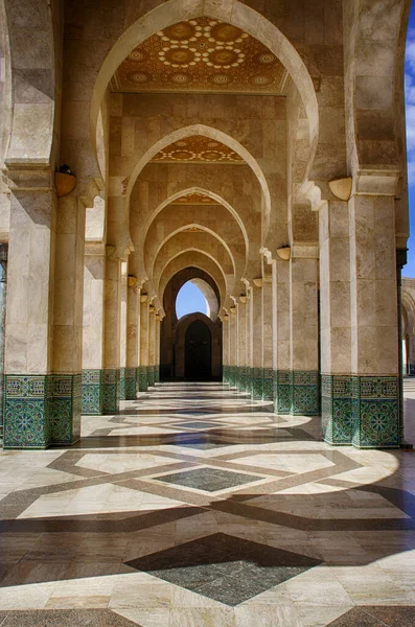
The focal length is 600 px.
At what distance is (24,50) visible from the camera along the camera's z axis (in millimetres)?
5754

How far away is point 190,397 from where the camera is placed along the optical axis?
13672 mm

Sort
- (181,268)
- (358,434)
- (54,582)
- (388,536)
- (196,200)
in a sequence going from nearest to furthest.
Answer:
(54,582), (388,536), (358,434), (196,200), (181,268)

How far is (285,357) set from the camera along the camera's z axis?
975cm

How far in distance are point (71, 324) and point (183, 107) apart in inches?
213

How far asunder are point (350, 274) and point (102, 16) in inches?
145

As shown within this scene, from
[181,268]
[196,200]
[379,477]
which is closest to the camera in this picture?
[379,477]

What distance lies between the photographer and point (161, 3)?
20.4 ft

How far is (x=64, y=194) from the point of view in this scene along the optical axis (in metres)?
6.01

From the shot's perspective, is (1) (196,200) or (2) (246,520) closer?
(2) (246,520)

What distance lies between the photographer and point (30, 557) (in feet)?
8.64

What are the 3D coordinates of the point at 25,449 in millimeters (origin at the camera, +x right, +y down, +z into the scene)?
(-1685, 1264, 5566)

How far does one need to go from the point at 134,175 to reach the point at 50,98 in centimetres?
407

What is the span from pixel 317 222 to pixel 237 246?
7240 mm

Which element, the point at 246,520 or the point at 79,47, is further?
the point at 79,47

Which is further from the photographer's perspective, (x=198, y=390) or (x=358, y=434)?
(x=198, y=390)

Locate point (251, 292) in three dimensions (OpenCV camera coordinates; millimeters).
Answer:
(976, -476, 13352)

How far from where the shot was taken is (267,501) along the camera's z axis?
368 cm

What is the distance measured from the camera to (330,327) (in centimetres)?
604

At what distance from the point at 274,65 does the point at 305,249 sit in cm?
273

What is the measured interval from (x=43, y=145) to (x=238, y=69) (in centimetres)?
436

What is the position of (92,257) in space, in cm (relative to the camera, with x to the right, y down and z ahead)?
(-175, -85, 915)

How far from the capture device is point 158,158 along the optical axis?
41.4 ft
